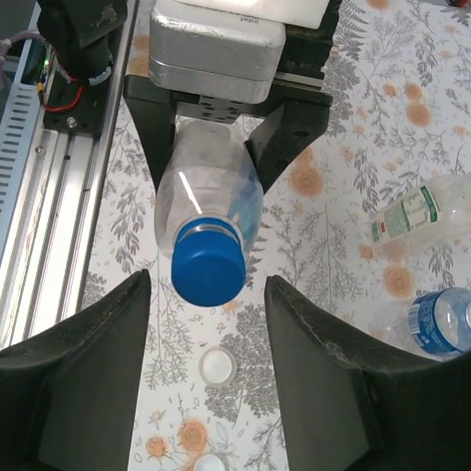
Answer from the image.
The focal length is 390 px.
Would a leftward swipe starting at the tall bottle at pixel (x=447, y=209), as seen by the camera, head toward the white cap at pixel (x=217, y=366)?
yes
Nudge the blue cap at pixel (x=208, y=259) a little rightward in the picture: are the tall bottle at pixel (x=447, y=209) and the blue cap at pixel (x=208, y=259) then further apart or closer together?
closer together
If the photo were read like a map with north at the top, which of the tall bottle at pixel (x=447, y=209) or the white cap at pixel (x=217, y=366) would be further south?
the white cap
